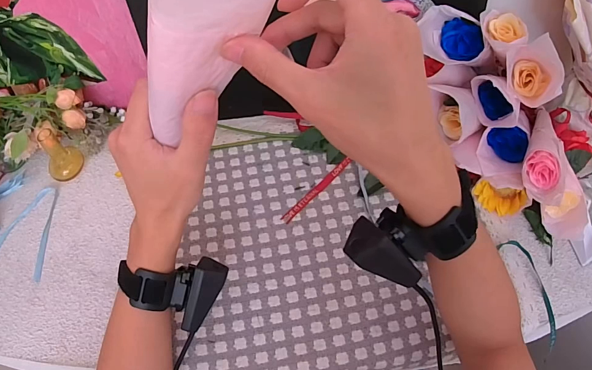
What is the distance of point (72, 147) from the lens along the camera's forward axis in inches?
18.72

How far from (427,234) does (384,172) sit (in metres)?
0.060

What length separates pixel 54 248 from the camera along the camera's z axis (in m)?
0.417

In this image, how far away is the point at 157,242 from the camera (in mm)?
293

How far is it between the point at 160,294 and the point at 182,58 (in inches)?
7.85

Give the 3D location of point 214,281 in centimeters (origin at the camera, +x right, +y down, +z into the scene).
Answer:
(-7.2, 8.7, 32.6)

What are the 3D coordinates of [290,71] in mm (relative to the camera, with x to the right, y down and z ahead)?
(-2, -64, 207)

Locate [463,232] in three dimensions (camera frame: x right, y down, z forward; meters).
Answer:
(0.114, 0.030, 0.237)

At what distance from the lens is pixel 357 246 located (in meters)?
0.262

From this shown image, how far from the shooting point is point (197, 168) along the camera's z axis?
26.7cm

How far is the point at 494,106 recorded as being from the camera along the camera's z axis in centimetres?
42.1

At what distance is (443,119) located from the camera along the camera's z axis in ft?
1.544

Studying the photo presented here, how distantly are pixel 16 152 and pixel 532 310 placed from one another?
0.704 meters

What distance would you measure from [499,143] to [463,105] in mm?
73

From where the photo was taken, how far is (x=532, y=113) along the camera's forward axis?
1.575 feet

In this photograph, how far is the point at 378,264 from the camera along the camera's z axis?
260 millimetres

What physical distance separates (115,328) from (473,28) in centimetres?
50.0

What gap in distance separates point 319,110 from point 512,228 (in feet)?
1.225
